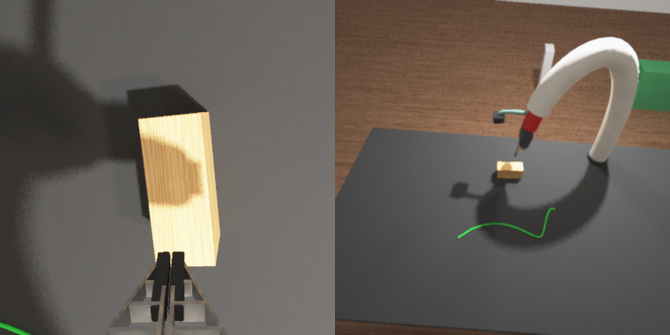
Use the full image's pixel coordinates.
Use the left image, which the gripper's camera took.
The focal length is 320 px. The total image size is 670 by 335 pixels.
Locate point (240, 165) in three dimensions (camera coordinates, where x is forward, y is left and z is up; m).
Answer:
(0.256, -0.060, 0.001)

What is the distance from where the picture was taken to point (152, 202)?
0.713ft

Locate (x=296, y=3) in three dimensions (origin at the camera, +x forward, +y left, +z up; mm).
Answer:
(226, -95, 121)

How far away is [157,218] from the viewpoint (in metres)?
0.218

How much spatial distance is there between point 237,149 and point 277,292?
12.7cm

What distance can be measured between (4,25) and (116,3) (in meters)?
0.101

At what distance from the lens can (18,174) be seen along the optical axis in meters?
0.302

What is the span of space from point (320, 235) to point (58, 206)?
227mm

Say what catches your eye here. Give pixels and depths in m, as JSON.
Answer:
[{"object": "block", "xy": [181, 186], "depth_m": 0.211}]

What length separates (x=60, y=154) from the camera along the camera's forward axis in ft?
0.950

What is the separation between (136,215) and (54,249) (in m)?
0.088

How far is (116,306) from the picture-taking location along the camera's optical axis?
305 mm

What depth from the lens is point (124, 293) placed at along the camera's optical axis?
30.0 cm

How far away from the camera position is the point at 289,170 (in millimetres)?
248

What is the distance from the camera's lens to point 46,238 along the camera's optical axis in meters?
0.308
